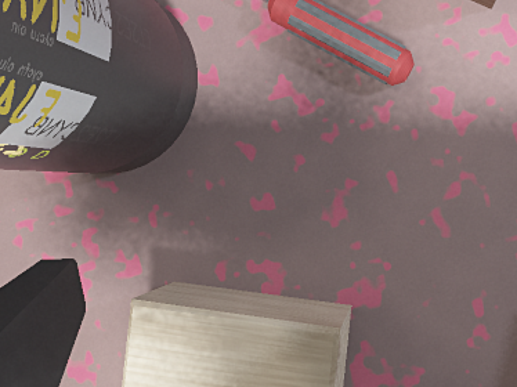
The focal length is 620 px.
tool-frame planar TCP move to the screwdriver ... left by 1 cm and up by 2 cm
left-right and up-down from the gripper axis to the block seen at (234, 355) ... left by 3 cm and down by 6 cm
TCP to the block seen at (234, 355) along tool axis ... 4 cm
